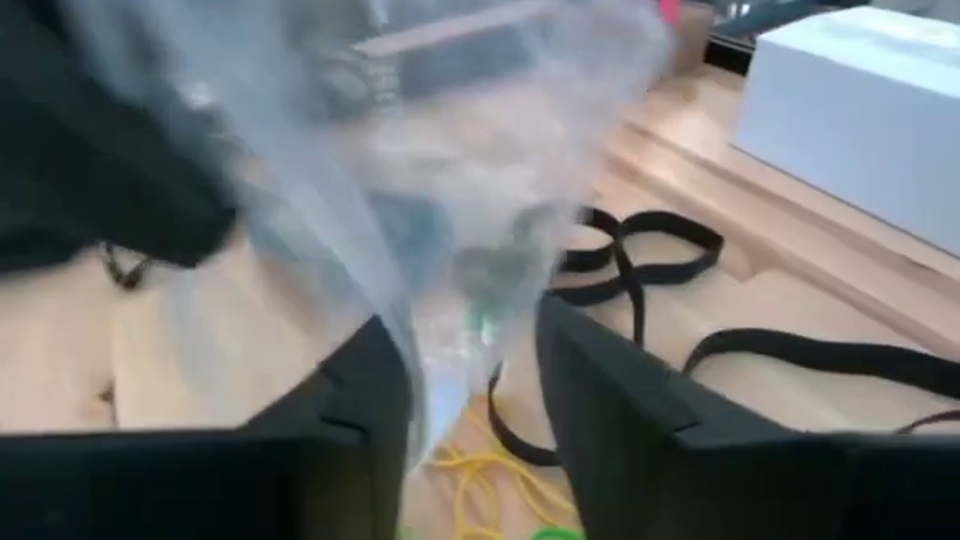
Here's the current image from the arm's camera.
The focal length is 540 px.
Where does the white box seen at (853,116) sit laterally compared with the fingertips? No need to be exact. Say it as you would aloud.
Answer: right: twenty-three centimetres
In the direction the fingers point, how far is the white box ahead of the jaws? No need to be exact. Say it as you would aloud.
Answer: twenty-two centimetres
